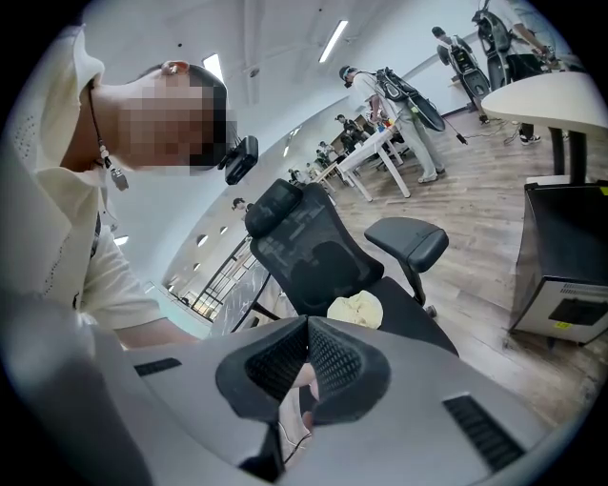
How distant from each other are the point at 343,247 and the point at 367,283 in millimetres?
231

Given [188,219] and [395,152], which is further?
[188,219]

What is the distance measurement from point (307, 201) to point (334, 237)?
22.6 centimetres

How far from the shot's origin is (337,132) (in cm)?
494.9

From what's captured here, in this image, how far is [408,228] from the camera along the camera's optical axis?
0.27 meters

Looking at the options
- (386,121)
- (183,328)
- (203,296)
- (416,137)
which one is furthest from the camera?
(203,296)

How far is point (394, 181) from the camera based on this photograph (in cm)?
228.5

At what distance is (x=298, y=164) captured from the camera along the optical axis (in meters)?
5.00

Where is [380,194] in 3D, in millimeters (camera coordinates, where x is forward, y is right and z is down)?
(2339, 1392, -878)

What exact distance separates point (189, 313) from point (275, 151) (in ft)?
20.26

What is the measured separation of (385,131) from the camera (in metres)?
1.44

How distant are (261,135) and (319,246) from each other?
4.38m

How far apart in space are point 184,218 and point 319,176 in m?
4.07

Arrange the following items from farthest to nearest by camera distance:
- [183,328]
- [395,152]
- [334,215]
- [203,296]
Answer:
[203,296]
[183,328]
[395,152]
[334,215]

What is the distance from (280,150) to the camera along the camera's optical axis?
183.18 inches

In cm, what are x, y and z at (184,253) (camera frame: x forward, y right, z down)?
(465.4, -469.9, 42.5)

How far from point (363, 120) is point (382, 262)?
670.3 centimetres

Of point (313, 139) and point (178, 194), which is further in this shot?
point (313, 139)

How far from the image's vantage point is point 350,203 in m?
3.20

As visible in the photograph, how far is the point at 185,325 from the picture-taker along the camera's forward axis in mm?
3048

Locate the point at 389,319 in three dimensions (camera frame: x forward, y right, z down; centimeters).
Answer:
(41.9, 29.8, 26.9)

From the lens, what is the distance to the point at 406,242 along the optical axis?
9.48 inches

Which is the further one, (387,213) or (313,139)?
(313,139)
